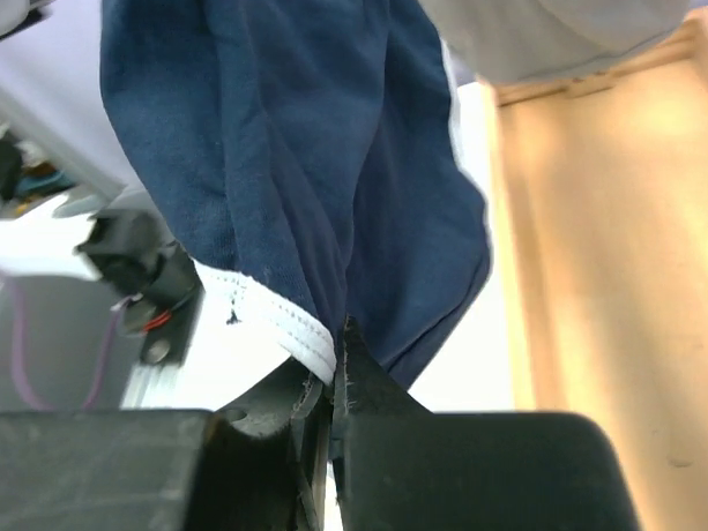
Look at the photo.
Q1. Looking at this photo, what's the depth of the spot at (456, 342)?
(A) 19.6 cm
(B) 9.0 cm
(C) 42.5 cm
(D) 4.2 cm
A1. C

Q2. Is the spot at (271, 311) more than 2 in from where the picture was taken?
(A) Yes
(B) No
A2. A

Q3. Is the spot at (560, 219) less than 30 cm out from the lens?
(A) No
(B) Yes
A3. A

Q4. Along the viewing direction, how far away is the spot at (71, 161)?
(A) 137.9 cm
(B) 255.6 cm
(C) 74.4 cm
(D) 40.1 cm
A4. C

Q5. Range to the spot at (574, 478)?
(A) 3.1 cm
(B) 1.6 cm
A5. A

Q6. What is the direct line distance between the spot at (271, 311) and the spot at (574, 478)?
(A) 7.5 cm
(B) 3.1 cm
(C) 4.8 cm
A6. A

